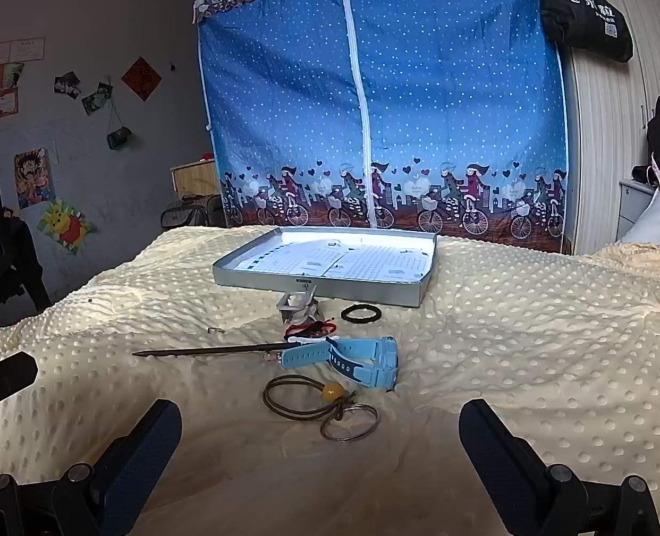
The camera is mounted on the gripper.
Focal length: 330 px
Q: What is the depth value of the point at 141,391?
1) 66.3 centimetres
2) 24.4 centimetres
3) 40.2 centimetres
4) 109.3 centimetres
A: 2
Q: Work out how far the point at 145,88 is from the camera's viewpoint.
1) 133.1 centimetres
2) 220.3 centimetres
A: 2
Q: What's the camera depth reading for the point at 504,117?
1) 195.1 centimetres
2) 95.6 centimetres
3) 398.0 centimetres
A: 2
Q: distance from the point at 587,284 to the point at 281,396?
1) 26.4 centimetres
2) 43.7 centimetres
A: 2
